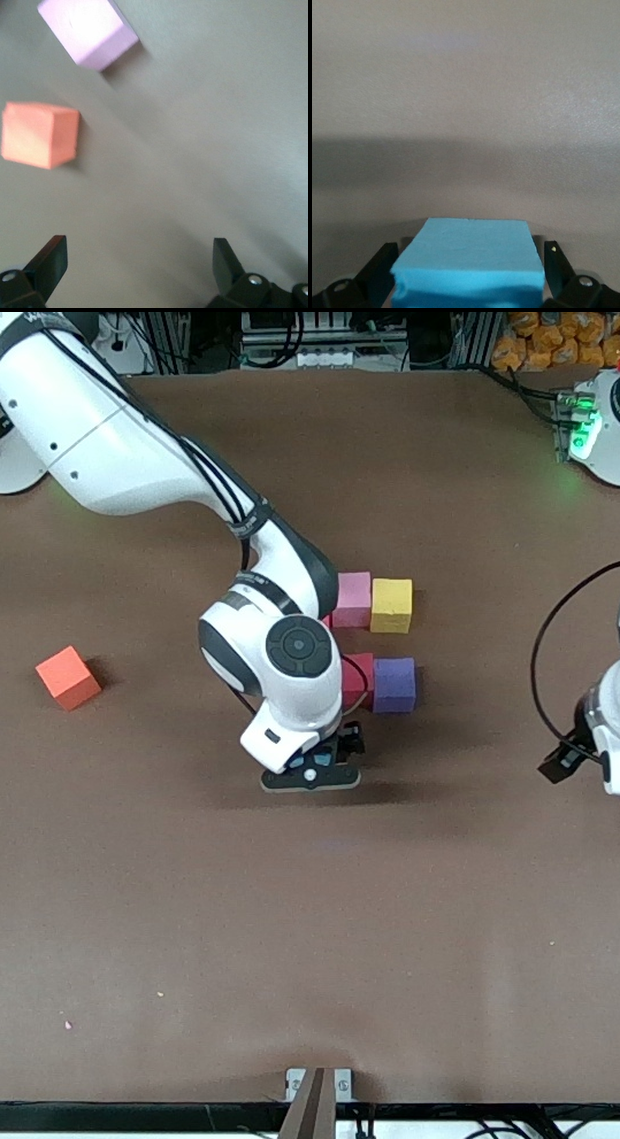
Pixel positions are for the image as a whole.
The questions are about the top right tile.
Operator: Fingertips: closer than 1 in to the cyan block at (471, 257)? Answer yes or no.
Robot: no
